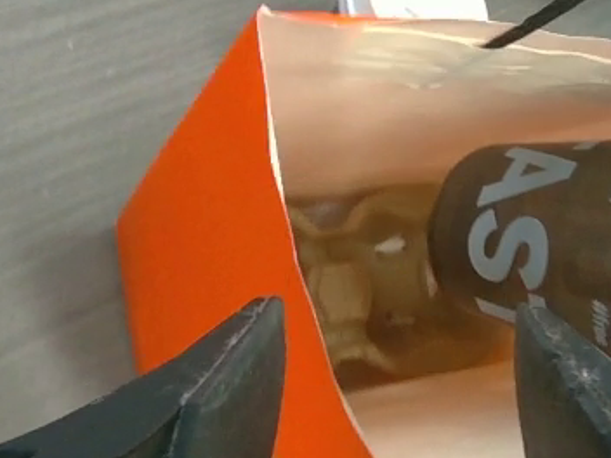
**Question:** closest to cam between the spot at pixel (99, 247) and the spot at pixel (565, 262)? Format: JSON
**Answer:** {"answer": "spot at pixel (565, 262)"}

**Question:** From the camera, how far is the spot at pixel (565, 113) (centimetres)? Roughly is fine. Format: JSON
**Answer:** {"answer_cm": 26}

**Question:** Straight-line distance, the spot at pixel (492, 212) to the spot at pixel (99, 247) (centimetres)? Roughly is fine. Format: JSON
**Answer:** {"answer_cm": 24}

**Question:** whats closer to the camera the spot at pixel (570, 252) or the spot at pixel (217, 4)
Format: JSON
**Answer:** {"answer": "spot at pixel (570, 252)"}

